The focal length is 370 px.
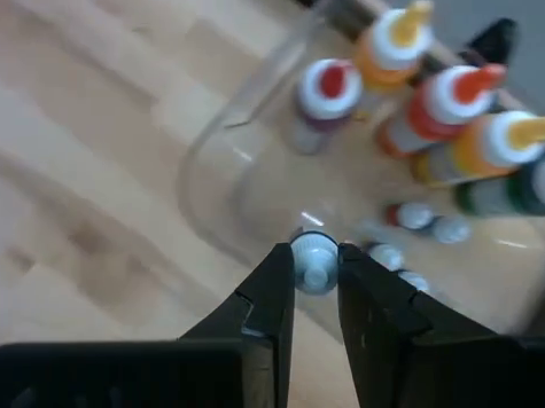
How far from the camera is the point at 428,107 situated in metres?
0.20

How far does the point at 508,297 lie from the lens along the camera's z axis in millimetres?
275

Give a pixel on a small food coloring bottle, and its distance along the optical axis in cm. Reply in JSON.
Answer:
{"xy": [314, 263], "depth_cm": 9.9}

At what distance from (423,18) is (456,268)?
0.608 feet

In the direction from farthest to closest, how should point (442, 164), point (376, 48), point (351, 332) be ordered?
point (442, 164)
point (376, 48)
point (351, 332)

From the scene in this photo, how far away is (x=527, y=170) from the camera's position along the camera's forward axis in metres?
0.20

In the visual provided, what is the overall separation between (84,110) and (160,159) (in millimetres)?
68

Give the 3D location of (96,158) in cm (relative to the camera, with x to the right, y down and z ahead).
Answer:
(-13.0, -3.4, 27.9)

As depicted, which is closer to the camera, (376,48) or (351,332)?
(351,332)

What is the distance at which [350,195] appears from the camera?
279mm

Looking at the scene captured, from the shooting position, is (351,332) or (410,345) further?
(351,332)

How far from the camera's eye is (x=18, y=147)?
279 millimetres

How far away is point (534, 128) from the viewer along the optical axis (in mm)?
169

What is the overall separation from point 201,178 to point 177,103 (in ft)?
0.20

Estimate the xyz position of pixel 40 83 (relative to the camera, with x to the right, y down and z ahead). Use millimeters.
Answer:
(-173, -91, 282)

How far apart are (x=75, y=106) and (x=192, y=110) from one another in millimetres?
87

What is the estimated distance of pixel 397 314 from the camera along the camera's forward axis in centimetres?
6.7

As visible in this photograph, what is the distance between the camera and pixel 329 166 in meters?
0.28
